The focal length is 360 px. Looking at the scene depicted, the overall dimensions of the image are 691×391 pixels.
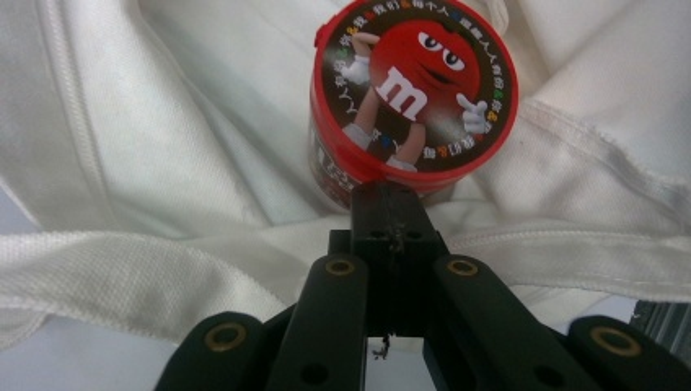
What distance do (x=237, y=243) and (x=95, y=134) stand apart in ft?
0.20

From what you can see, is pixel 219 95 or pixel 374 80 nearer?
pixel 374 80

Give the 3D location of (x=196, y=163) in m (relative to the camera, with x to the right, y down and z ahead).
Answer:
(-0.056, -0.012, 0.134)

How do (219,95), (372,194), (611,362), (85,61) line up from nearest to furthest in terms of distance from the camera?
(611,362)
(372,194)
(85,61)
(219,95)

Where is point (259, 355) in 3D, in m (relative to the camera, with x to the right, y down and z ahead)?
(-0.014, 0.026, 0.056)

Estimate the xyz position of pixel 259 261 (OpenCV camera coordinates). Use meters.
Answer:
(-0.032, 0.025, 0.133)

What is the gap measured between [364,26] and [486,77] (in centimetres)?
4.1

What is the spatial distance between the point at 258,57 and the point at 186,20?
41 mm

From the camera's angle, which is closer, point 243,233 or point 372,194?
point 372,194

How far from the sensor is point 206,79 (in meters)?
0.18

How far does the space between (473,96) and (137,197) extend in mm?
120

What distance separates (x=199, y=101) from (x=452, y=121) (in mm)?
114

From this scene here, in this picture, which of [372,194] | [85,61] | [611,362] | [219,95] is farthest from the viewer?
[219,95]

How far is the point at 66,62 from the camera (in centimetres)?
11.0

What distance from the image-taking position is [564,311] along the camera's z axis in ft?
0.52

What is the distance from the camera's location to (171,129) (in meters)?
0.13

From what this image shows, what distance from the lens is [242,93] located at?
17.8 centimetres

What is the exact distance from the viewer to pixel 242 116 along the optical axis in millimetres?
176

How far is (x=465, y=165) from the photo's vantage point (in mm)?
103

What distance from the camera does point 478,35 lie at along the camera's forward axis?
0.11 m

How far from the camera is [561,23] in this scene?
152 millimetres

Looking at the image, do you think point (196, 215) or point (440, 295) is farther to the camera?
point (196, 215)

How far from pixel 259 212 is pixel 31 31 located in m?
0.09
